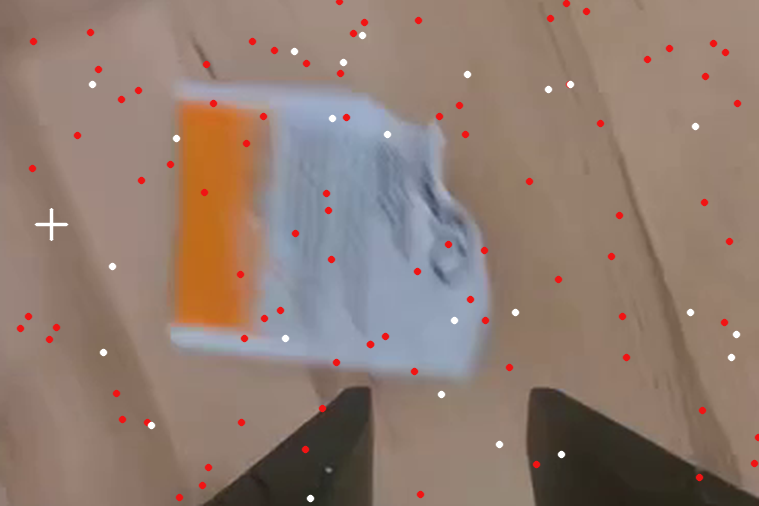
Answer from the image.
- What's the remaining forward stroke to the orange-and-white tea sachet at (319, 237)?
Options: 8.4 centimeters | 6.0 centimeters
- 6.0 centimeters
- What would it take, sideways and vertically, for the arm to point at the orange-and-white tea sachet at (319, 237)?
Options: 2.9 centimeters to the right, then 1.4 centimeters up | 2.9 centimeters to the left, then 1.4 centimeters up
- 2.9 centimeters to the left, then 1.4 centimeters up
